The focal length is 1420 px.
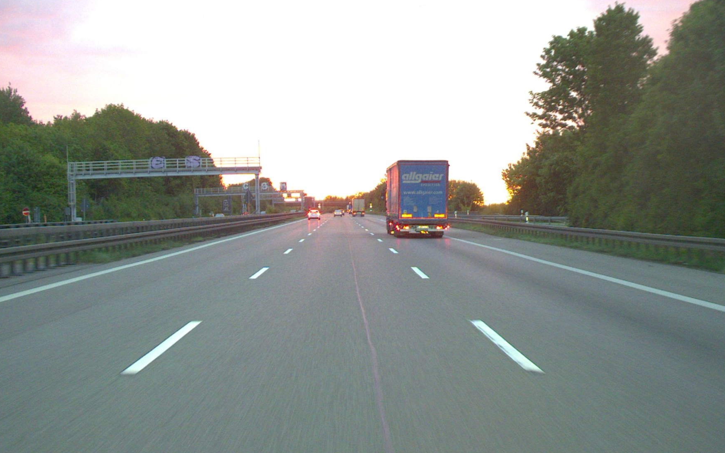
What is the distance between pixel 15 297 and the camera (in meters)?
26.4

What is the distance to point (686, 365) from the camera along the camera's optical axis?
46.7ft

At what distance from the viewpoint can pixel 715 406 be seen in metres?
11.3

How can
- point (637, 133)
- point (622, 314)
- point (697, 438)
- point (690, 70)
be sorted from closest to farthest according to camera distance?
1. point (697, 438)
2. point (622, 314)
3. point (690, 70)
4. point (637, 133)

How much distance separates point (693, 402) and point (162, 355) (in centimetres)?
613

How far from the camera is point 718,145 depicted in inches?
2016

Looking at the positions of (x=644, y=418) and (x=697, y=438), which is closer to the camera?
(x=697, y=438)

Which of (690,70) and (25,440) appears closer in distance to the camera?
(25,440)

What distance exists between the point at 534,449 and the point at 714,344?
7.45 m

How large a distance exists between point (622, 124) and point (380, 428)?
206ft

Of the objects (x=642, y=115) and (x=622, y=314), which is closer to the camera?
(x=622, y=314)

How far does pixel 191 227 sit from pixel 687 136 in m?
24.3

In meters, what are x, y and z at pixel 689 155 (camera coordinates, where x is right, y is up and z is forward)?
(12.81, 2.78, 55.61)

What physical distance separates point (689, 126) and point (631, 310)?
31909 millimetres

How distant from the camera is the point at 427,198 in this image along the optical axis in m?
71.8

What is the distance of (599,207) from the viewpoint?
74.6m

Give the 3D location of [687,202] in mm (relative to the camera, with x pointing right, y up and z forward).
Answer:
(13111, 976, 57101)

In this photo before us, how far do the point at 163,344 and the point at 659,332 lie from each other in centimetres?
625

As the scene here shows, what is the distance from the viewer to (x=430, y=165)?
7166 cm

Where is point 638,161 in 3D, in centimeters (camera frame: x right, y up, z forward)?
(1319, 311, 6772)

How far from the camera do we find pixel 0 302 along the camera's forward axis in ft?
81.9

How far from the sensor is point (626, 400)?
37.9 feet

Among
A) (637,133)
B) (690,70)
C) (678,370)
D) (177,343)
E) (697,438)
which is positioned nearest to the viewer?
(697,438)
